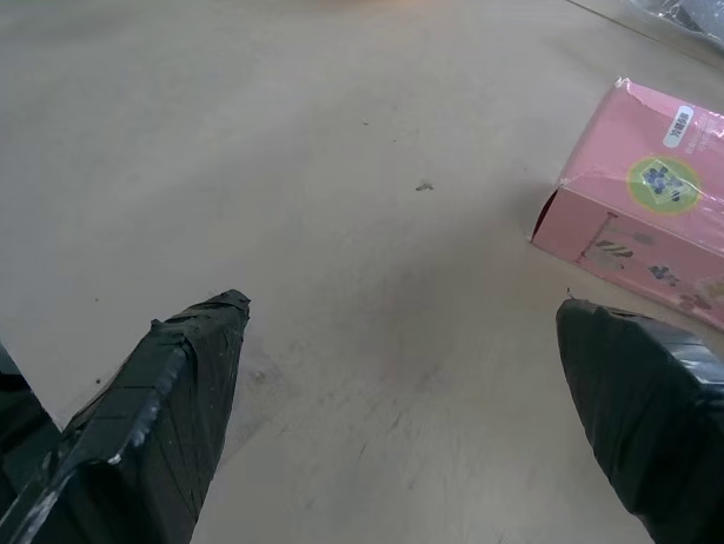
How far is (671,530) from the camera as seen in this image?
6.5cm

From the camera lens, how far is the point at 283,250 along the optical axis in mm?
200

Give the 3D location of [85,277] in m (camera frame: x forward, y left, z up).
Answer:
(0.191, 0.116, -0.002)

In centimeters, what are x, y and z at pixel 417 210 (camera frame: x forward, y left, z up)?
(21.4, -2.5, 2.8)

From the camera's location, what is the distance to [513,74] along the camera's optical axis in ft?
0.892

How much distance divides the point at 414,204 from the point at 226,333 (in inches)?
5.72

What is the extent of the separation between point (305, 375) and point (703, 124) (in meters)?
0.178

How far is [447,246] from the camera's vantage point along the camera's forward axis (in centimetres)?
20.3

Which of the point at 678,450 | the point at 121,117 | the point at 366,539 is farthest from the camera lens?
the point at 121,117

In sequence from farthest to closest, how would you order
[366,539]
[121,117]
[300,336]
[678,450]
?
[121,117]
[300,336]
[366,539]
[678,450]

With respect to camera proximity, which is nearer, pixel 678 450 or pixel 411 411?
pixel 678 450

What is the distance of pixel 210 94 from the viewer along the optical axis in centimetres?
25.6

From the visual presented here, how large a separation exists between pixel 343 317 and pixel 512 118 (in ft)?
0.490

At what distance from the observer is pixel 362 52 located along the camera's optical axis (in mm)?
282

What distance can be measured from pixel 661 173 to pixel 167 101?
237mm

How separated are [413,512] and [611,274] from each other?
0.407ft

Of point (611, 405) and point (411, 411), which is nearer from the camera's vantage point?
point (611, 405)

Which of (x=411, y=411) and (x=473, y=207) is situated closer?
(x=411, y=411)

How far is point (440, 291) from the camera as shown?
0.190m

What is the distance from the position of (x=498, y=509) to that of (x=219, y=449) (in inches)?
4.04

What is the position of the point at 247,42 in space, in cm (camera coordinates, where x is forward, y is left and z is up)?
(28.5, 7.0, 14.1)

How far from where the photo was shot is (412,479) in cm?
15.1

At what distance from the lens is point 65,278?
0.625 ft
